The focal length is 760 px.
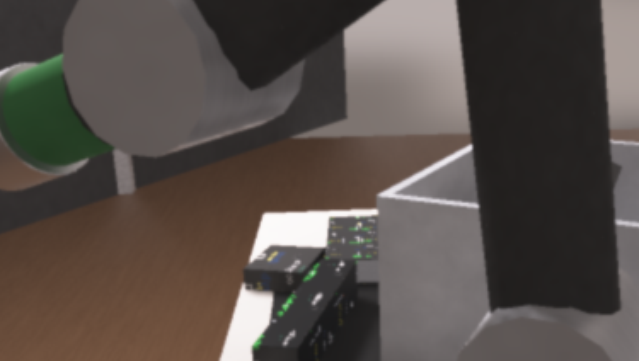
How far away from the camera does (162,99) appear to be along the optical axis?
45.6 cm

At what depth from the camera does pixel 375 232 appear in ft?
3.22

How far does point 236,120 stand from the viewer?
49.0cm

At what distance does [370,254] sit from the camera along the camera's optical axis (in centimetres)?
90.2

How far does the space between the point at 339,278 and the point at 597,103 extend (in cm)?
45.6

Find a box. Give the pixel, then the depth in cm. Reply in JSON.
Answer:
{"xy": [282, 268], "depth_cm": 88.4}

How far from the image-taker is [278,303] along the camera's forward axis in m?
0.85

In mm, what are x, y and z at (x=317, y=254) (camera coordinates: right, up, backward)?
(-1, -89, -922)

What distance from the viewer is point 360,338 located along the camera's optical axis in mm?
758

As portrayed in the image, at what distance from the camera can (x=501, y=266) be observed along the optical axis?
40.6 centimetres

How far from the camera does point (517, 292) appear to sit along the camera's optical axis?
40.2 centimetres

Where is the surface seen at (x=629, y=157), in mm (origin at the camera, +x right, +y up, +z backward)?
(336, 26, -792)
